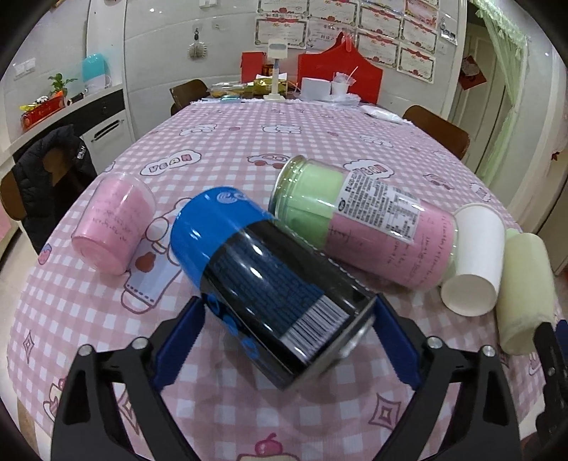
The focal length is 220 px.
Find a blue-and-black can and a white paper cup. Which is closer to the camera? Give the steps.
Blue-and-black can: at (296, 312), depth ~ 8.2 cm
White paper cup: at (470, 290), depth ~ 12.1 cm
Depths: 8.2 < 12.1
Closer: blue-and-black can
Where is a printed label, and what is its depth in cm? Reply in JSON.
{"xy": [387, 209], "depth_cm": 12.8}
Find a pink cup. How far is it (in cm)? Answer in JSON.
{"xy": [119, 212], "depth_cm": 13.5}
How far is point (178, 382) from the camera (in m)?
0.100
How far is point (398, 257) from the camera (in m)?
0.128
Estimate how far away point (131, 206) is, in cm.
14.6
